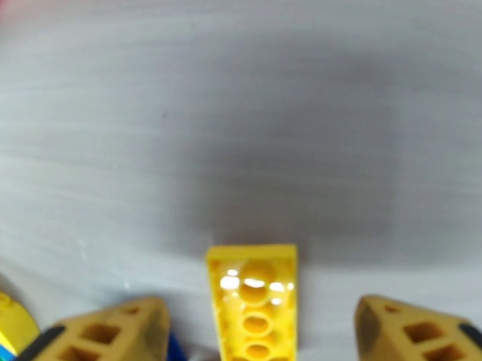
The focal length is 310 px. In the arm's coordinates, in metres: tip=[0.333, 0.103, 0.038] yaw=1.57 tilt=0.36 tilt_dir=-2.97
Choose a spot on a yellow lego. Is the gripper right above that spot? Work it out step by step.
Yellow lego: pixel (256, 307)
Spot straight below the gripper: (273, 294)
Error right in the picture ≈ -0.006 m
Error up in the picture ≈ -0.006 m
Picture right, in the arm's axes = (cos(yaw), sin(yaw)) = (cos(1.57), sin(1.57)) = (0.001, 1.000)
Picture up, in the arm's axes = (-sin(yaw), cos(yaw)) = (-1.000, 0.001)
Move = error right × picture right + error up × picture up = -0.006 × (0.001, 1.000) + (-0.006) × (-1.000, 0.001) = (0.006, -0.006) m
New position = tip + move = (0.333, 0.103) + (0.006, -0.006) = (0.339, 0.097) m
Length of the move = √(0.006² + (-0.006)²) = 0.008 m
Lined up (within 0.02 m)? 0.008 < 0.02, so yes
